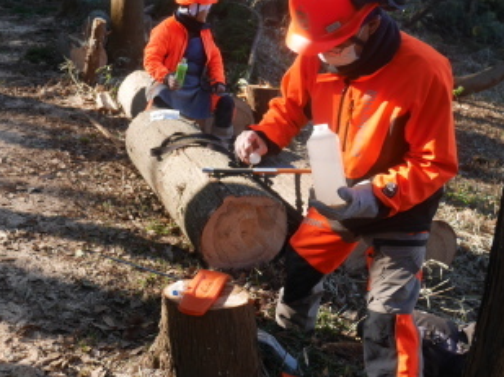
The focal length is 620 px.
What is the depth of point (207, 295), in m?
3.010
